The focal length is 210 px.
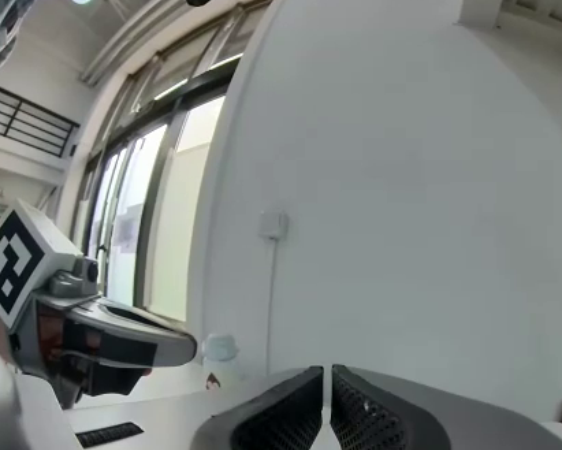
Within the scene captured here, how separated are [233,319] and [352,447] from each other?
2.316 feet

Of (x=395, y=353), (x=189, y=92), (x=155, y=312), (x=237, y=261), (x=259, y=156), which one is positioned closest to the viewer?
(x=395, y=353)

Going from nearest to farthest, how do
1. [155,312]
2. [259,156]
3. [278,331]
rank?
1. [278,331]
2. [259,156]
3. [155,312]

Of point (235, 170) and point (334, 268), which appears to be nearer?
point (334, 268)

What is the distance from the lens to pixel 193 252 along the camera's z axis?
0.827 meters

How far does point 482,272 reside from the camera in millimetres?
386

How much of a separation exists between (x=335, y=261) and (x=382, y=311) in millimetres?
197

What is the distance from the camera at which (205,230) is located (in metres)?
0.826

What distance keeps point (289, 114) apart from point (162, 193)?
134.5 centimetres

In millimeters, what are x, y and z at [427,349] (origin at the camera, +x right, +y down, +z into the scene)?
(386, 324, 396)

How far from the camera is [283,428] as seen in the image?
5.7cm

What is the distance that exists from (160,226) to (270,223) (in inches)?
50.59

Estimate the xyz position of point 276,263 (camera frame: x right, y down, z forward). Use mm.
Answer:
(-15, 124, 670)

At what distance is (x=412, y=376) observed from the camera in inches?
15.34

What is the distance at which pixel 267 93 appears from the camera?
0.915 meters

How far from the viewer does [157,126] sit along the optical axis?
1.997m

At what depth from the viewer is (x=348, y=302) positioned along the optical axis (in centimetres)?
53.5

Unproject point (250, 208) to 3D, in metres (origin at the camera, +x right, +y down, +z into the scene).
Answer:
(-0.110, -0.061, 0.771)

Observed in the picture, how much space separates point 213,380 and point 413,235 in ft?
2.071

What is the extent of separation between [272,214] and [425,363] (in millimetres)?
659

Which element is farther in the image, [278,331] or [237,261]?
[237,261]

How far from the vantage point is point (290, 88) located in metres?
0.864
